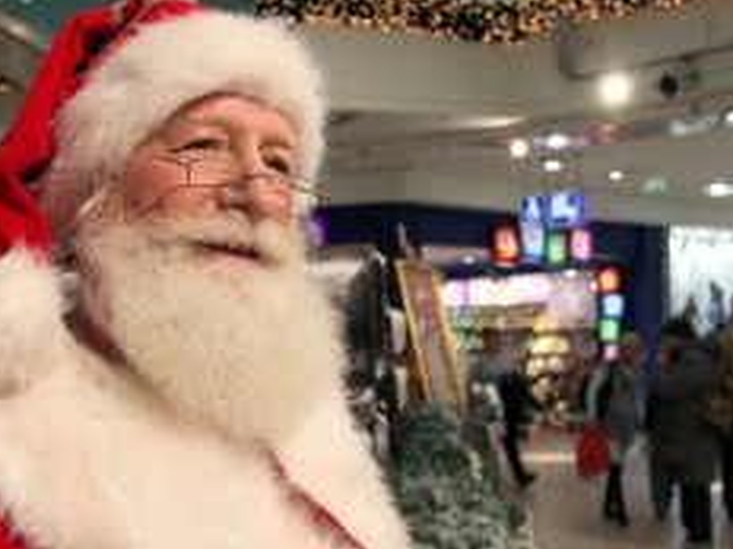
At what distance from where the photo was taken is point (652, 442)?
8.07 metres

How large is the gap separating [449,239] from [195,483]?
15.6m

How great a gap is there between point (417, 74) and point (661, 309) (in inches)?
411

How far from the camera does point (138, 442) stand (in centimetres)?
115

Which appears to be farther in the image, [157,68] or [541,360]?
[541,360]

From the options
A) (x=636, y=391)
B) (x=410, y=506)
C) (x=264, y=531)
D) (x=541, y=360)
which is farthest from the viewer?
(x=541, y=360)

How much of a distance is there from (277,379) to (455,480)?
1.67 metres

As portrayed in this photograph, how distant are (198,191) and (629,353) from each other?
345 inches

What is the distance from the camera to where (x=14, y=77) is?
25.4 ft

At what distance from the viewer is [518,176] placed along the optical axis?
680 inches

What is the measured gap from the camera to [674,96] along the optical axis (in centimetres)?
1045

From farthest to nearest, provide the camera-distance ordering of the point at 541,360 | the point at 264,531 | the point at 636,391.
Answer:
the point at 541,360
the point at 636,391
the point at 264,531

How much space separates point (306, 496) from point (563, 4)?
1015cm

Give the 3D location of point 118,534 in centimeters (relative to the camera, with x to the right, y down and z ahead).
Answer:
(-24, 25, 103)

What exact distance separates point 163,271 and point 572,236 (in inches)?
643

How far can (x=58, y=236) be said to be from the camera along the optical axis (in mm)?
1429

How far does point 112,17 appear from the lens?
5.12 feet

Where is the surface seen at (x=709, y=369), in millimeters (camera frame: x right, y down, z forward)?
(2367, 688, 7857)

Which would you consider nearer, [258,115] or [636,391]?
[258,115]

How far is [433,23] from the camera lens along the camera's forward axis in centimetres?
1091

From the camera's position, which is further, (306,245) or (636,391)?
(636,391)

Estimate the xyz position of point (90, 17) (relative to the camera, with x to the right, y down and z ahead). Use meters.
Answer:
(-0.38, -0.34, 1.53)

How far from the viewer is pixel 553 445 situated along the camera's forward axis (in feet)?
53.2
